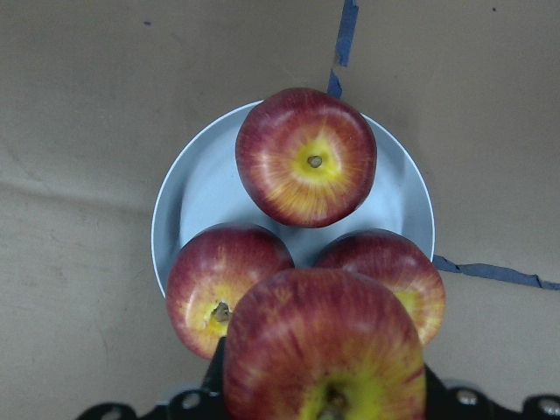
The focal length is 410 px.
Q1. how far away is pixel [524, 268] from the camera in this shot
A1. about 11.5 in

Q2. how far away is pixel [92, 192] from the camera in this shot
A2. about 10.7 in

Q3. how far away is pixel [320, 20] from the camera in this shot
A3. about 10.4 in

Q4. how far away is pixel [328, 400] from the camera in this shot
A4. about 4.4 in

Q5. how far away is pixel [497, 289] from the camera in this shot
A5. about 11.6 in

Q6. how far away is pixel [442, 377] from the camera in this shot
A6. about 11.9 in

